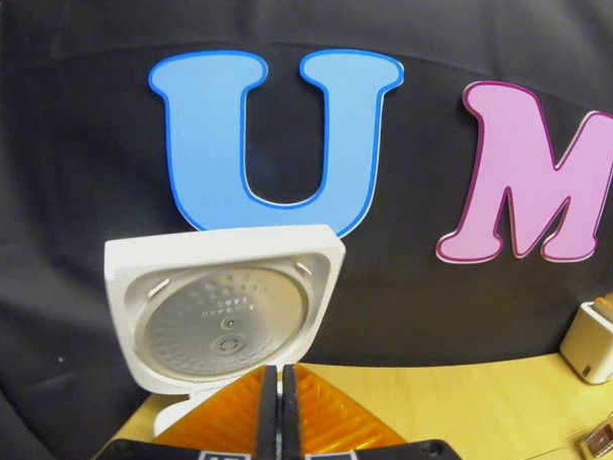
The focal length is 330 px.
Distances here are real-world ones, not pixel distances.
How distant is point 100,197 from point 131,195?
65 millimetres

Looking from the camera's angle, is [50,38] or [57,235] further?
[57,235]

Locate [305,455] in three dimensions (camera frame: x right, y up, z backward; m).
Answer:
(0.001, -0.068, -0.067)

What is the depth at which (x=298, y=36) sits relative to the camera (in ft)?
1.141

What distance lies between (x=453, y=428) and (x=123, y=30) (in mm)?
938

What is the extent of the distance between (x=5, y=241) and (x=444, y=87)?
0.808 metres

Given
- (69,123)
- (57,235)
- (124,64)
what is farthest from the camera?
(57,235)

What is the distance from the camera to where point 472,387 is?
1.866 feet

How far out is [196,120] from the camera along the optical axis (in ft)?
1.311

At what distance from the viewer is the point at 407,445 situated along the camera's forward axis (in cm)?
6.7

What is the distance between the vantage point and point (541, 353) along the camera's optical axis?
1.965 feet

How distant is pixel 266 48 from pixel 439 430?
744 mm

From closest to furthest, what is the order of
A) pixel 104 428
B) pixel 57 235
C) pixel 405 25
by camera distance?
pixel 405 25, pixel 57 235, pixel 104 428

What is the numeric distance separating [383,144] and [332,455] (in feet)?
1.309

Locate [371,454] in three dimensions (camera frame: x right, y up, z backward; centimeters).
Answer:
(1.8, -6.6, -6.5)

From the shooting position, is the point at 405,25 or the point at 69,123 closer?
the point at 405,25

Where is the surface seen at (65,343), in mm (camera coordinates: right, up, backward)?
(-523, -291, -531)

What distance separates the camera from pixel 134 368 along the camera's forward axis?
0.277m

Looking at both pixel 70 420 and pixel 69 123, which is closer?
pixel 69 123

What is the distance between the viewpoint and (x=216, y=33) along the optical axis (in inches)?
13.77

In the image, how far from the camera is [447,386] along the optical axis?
0.583 m

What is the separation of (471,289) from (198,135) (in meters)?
0.512

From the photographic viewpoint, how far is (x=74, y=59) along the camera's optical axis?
0.360 meters
